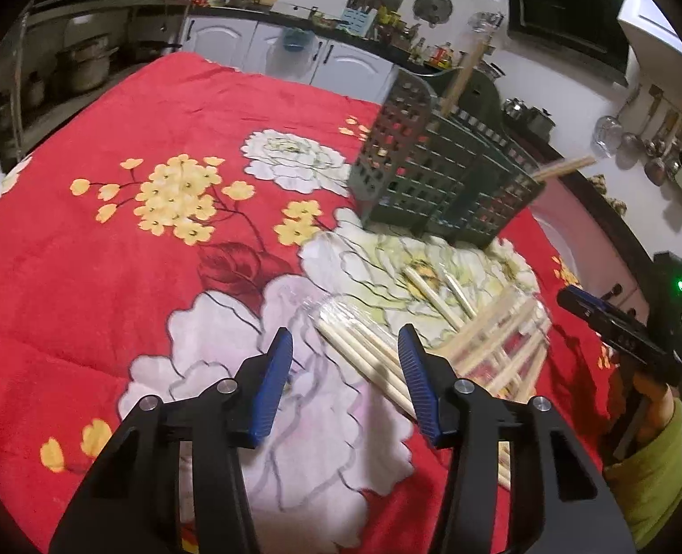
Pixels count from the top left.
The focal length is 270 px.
Distance (the caddy at (439, 178), point (154, 91)): 37 centimetres
camera range to the caddy at (439, 178): 20 centimetres
point (425, 216) camera distance: 23 centimetres
nearest to cam (point (460, 281)|point (356, 276)): point (356, 276)
